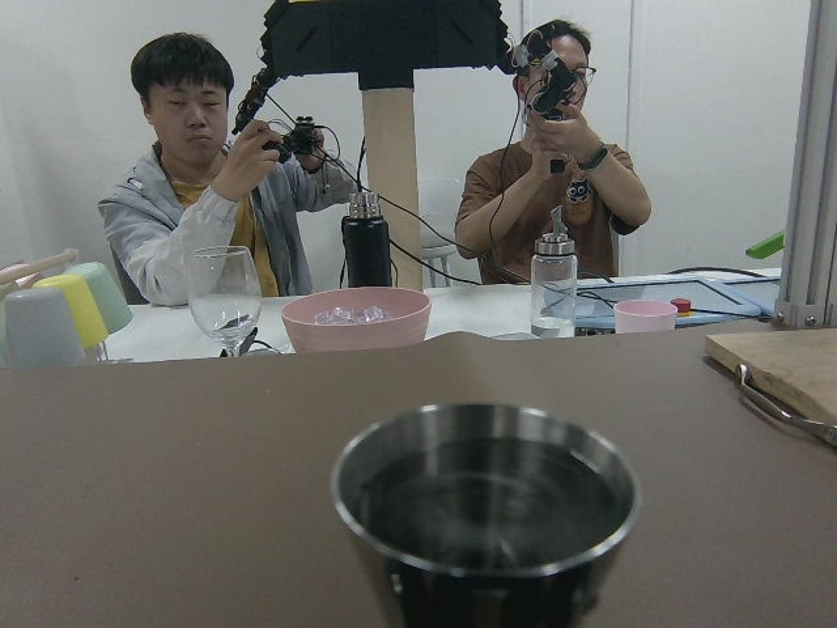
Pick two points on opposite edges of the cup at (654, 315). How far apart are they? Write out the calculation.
Real span ~ 7.2 cm
Opposite edges: (615, 317), (676, 314)
Span in the image = sqrt((676 - 615)**2 + (317 - 314)**2) = 61 px
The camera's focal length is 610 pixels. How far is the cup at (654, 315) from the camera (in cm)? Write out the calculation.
Distance = focal length * real span / span in the image = 610 * 7.2 / 61 = 72.0 cm
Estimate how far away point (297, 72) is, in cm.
108.7
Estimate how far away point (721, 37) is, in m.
2.345
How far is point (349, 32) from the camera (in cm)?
106.1
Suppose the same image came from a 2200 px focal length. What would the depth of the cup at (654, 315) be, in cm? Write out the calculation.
Distance = focal length * real span / span in the image = 2200 * 7.2 / 61 = 259.7 cm
